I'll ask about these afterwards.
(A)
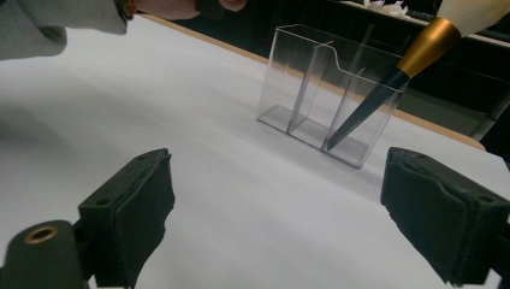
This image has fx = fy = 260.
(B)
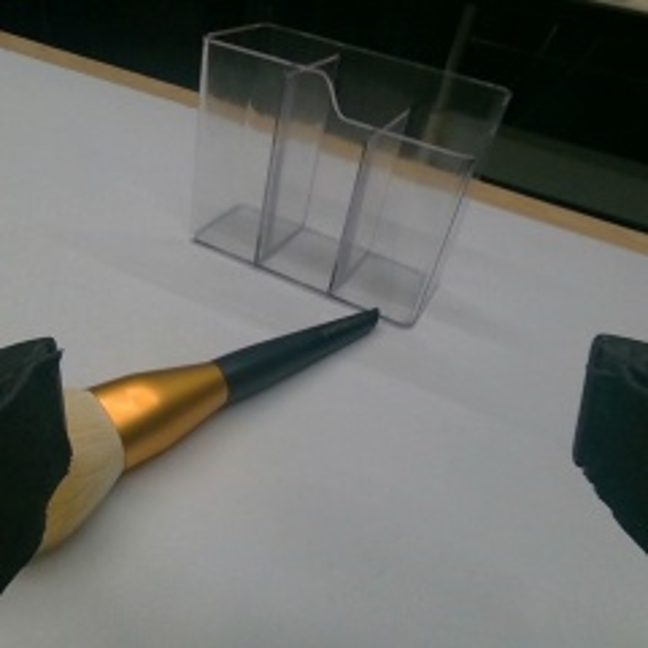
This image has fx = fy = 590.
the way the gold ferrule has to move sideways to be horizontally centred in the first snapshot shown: left.
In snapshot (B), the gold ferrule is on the left.
